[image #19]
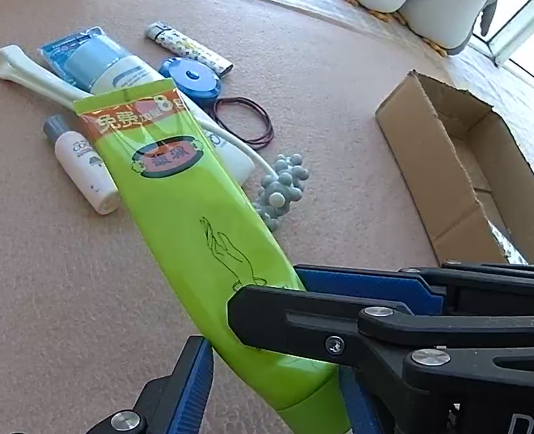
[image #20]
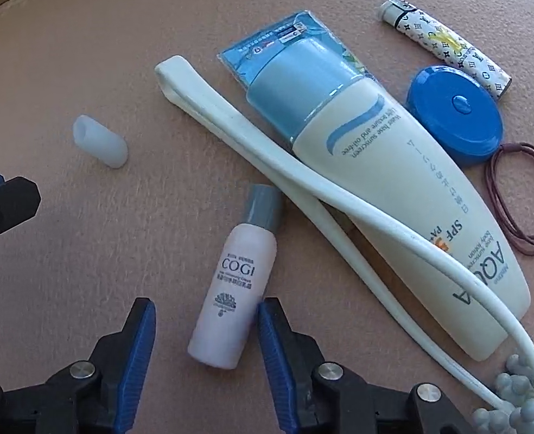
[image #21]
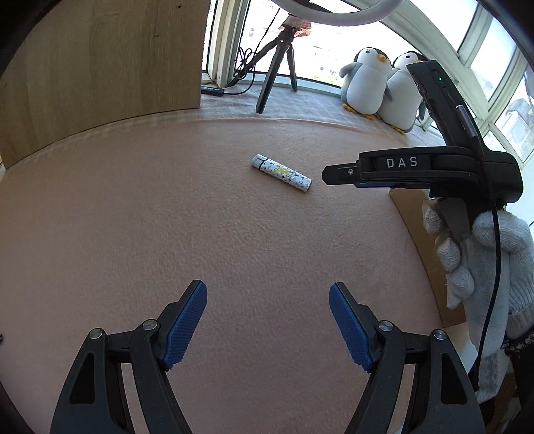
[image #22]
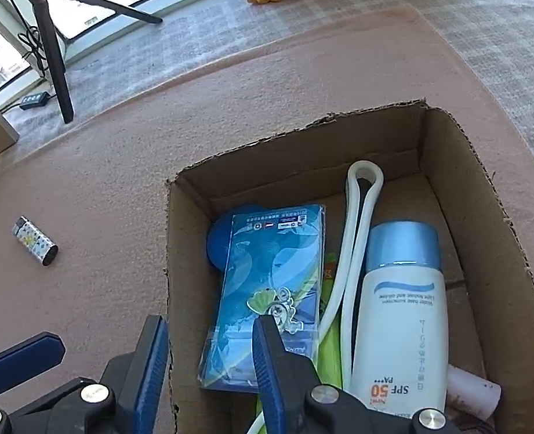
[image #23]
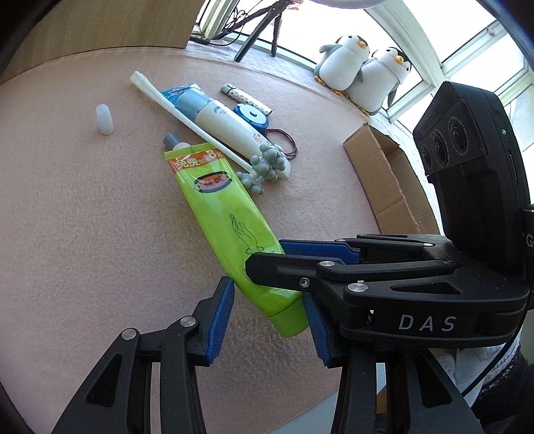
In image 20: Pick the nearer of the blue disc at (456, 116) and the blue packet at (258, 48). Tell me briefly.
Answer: The blue disc, it seems.
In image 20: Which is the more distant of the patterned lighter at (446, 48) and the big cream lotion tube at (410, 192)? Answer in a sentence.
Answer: That would be the patterned lighter.
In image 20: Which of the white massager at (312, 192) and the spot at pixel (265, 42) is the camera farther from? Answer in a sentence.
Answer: I think the spot at pixel (265, 42).
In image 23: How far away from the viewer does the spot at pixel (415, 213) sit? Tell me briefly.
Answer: Somewhere near 365 millimetres.
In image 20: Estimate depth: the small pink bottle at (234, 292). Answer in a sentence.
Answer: It's roughly 118 millimetres from the lens.
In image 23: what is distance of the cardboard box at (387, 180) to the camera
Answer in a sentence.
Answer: It's roughly 271 millimetres from the lens.
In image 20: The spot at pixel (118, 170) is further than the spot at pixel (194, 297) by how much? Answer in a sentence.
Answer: That's about 26 millimetres.
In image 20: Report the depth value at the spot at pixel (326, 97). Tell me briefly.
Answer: About 112 millimetres from the camera.
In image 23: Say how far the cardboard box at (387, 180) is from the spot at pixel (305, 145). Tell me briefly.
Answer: 136 millimetres or so.
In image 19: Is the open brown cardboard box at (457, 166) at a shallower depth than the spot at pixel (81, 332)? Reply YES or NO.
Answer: NO
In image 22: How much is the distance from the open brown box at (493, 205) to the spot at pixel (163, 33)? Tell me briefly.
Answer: Roughly 436 millimetres.
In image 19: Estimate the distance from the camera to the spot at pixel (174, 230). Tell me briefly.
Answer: 130 millimetres.
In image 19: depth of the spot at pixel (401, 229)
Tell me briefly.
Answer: 307 millimetres or so.
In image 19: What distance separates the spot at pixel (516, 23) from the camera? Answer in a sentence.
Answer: That's 763 millimetres.
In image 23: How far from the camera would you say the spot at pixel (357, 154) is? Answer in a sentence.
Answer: It's roughly 318 millimetres from the lens.
